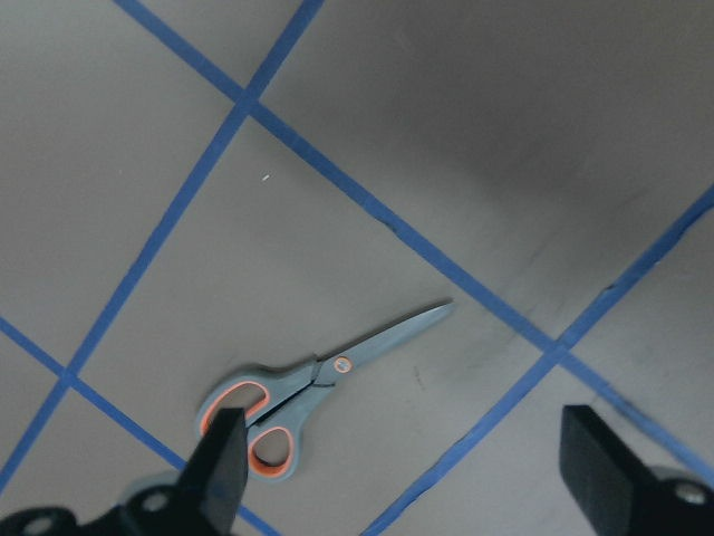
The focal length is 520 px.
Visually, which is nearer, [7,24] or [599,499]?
[599,499]

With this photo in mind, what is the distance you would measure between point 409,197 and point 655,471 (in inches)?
8.77

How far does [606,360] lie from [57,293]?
0.370 m

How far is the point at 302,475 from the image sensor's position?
0.362m

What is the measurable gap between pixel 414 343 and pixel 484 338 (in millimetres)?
44

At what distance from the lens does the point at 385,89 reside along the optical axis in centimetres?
30.0

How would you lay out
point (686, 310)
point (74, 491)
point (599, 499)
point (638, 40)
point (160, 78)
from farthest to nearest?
point (74, 491) → point (160, 78) → point (686, 310) → point (638, 40) → point (599, 499)

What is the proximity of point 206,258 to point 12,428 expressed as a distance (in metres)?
0.217

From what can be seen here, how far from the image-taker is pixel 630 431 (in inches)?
12.49

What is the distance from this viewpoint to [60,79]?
0.334 metres

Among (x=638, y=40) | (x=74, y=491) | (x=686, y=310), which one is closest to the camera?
(x=638, y=40)

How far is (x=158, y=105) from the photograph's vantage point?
32.7cm

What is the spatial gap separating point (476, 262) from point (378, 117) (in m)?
0.104

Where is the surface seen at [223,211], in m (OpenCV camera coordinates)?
(-0.089, -0.035, 0.332)

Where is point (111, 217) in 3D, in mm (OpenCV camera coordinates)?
(-170, -33, 349)

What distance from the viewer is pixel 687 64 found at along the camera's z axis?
0.891 feet

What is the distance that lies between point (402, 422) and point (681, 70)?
0.260 metres

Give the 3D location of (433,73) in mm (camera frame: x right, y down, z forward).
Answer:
(41, -110, 294)

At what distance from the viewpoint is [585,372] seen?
0.313 m

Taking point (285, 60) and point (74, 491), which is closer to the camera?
point (285, 60)

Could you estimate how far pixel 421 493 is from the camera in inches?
13.70

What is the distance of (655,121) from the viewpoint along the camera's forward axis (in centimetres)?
28.0
